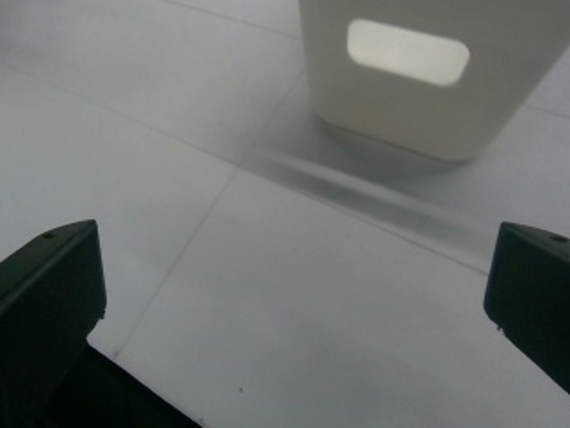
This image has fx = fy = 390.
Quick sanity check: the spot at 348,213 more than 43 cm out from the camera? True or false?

False.

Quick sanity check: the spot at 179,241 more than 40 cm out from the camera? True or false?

False.

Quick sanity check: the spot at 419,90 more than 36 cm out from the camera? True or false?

False.

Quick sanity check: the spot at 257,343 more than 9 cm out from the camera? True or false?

True.

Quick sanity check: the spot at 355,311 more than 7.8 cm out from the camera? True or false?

True.

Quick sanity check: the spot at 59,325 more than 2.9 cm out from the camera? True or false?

True.

